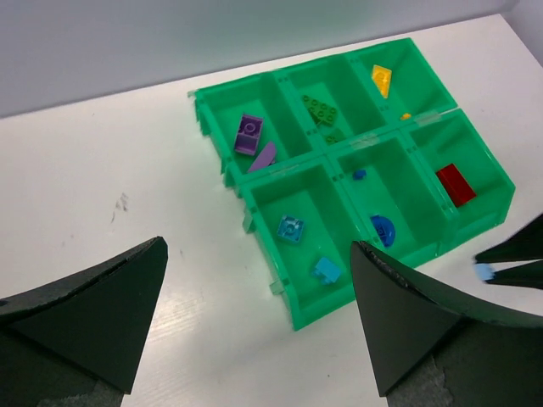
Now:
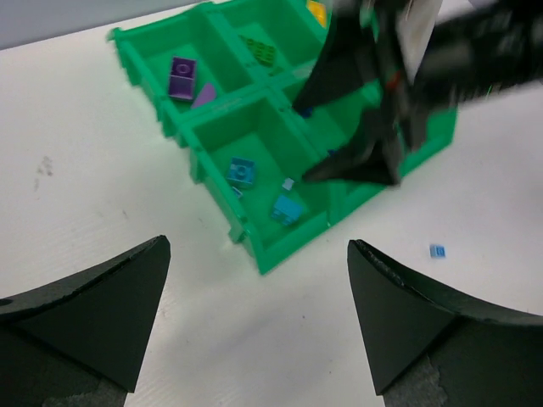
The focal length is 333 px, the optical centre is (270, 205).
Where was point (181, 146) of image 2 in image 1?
[238, 196]
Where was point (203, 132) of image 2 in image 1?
[259, 192]
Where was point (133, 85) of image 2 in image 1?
[204, 135]
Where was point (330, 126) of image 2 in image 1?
[380, 190]
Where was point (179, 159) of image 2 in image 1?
[235, 208]
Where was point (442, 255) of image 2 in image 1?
hidden
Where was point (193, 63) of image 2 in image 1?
[260, 122]
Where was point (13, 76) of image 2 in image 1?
[109, 121]
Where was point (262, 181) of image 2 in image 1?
[308, 238]
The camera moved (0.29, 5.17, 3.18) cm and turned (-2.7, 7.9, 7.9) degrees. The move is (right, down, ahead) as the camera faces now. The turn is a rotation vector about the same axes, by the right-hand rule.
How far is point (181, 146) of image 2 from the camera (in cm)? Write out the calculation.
In image 1: (238, 196)
Lens distortion: small
Corrected for the turn = (238, 196) rotated by (2.7, -7.9, -7.9) degrees = (189, 188)
Shift in y = 188 − 146 = 42 px
Pixels from centre = 188 − 205 = -17 px
Depth = (focal length × move down − pixels from centre × move ahead) ÷ shift = (333 × 5.17 − (-17) × 3.18) ÷ 42 = (1721.61 − (-54.06)) ÷ 42 = 1775.67 ÷ 42 = 42.3 cm
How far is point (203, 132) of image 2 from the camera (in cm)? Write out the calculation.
In image 1: (259, 192)
Lens distortion: small
Corrected for the turn = (259, 192) rotated by (2.7, -7.9, -7.9) degrees = (210, 181)
Shift in y = 181 − 132 = 49 px
Pixels from centre = 181 − 205 = -24 px
Depth = (focal length × move down − pixels from centre × move ahead) ÷ shift = (333 × 5.17 − (-24) × 3.18) ÷ 49 = (1721.61 − (-76.32)) ÷ 49 = 1797.93 ÷ 49 = 36.7 cm
